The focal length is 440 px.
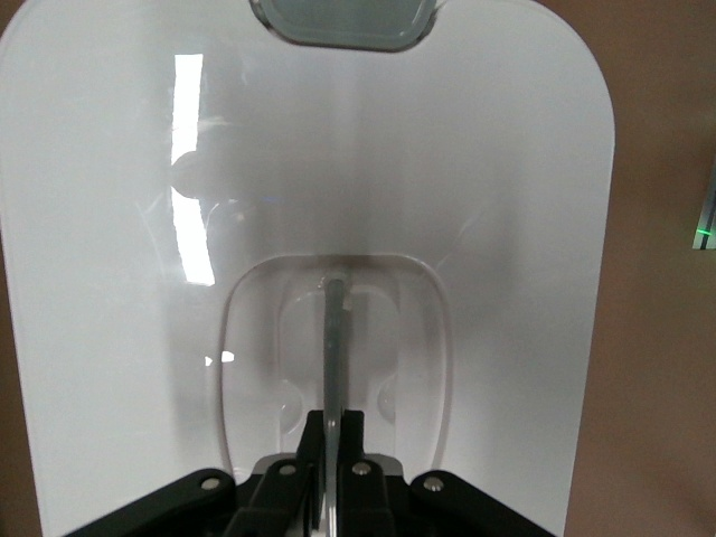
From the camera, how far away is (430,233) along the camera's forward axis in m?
0.179

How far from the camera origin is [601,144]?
174mm

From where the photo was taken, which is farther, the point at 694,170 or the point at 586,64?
the point at 694,170

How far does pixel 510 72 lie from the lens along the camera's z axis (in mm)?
164

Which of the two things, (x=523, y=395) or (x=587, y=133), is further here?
(x=523, y=395)

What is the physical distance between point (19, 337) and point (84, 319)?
0.022 meters

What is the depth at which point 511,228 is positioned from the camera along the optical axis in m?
0.179

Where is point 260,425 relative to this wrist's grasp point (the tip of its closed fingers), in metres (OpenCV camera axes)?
(-0.033, 0.002, 0.019)

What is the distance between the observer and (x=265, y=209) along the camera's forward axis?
171 mm

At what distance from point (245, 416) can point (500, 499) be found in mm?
127

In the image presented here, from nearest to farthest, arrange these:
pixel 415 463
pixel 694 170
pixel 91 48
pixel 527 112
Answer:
pixel 91 48 < pixel 527 112 < pixel 415 463 < pixel 694 170

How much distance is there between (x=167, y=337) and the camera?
6.90 inches

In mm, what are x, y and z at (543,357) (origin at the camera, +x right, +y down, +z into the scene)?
(81, 37, 192)

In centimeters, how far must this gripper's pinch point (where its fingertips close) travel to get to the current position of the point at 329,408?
1.3

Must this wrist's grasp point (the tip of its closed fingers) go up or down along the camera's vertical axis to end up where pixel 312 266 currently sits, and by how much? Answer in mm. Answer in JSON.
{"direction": "up", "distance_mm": 65}

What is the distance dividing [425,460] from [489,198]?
0.118 metres

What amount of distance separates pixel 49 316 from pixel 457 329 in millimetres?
161

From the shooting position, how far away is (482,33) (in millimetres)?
161

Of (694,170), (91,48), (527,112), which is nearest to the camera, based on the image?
(91,48)

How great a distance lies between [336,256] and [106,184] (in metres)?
0.090

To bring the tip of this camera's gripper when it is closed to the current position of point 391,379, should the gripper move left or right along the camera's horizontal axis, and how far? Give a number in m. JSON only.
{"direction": "right", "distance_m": 0.023}

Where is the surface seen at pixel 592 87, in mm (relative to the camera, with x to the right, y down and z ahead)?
(90, -73, 168)

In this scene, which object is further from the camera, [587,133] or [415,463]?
[415,463]

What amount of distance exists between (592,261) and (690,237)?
0.416m

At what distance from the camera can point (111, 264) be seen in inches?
6.56

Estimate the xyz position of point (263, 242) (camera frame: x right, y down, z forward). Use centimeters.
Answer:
(-3.9, -1.2, 17.4)

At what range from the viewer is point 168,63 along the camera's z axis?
0.507 feet
